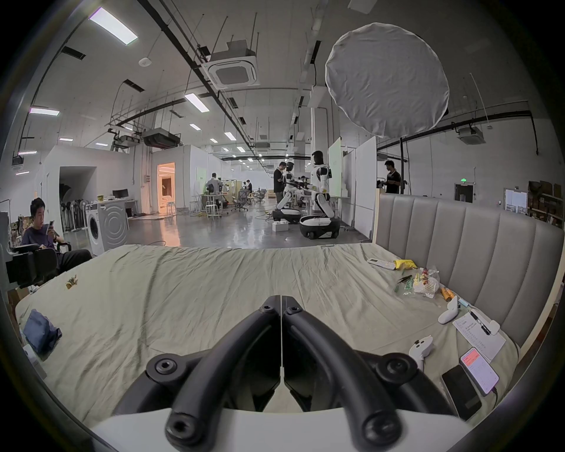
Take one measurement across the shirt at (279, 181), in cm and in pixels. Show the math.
True size ≈ 63.2 cm
Edges: (279, 169), (279, 192)
Apparent size = 192 - 169 = 23 px
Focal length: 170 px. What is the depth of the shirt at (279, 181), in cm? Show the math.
Distance = focal length · true size / apparent size = 170 · 63.2 / 23 = 467.1 cm
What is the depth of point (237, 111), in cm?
604.9
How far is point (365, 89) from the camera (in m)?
0.753
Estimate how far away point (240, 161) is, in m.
7.341
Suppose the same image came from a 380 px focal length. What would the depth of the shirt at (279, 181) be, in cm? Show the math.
Distance = focal length · true size / apparent size = 380 · 63.2 / 23 = 1044.2 cm
